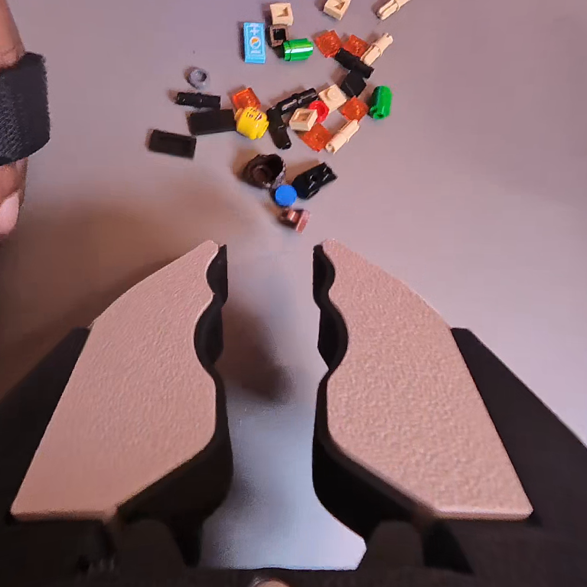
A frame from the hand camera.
Q1. Find the distance between the spot at column 517, row 219 and the camera. Use centimetres.
A1. approx. 18.9 cm

Q2. Find the distance between the spot at column 461, row 135 and the camera. Use centimetres.
A2. approx. 19.2 cm

Q3. Find the distance between the spot at column 111, row 208 and the camera. Use centimetres.
A3. approx. 16.1 cm

Q4. Find the distance between the spot at column 178, row 353 and the camera. Use centimetres.
A4. approx. 8.8 cm

Q5. Find the distance between the spot at column 380, row 46 and the camera. Use centimetres.
A5. approx. 18.7 cm

Q6. Find the distance between the spot at column 440, row 399 and the camera. Use centimetres.
A6. approx. 8.1 cm

Q7. is the camera less than 3 cm away from the spot at column 471, row 375
Return a boolean.
A7. false

Q8. distance the spot at column 471, row 375 and the spot at column 111, row 208
Use centimetres.
A8. approx. 12.9 cm

